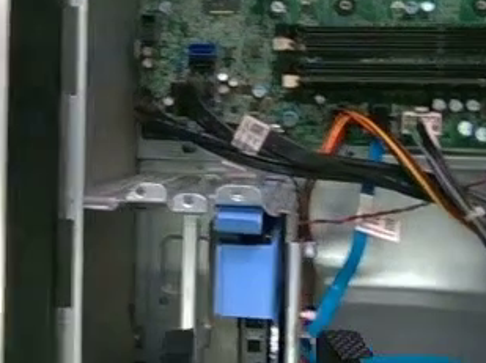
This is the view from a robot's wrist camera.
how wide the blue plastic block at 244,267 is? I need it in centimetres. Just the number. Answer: 2.2
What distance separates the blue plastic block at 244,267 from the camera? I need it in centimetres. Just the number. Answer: 22.6
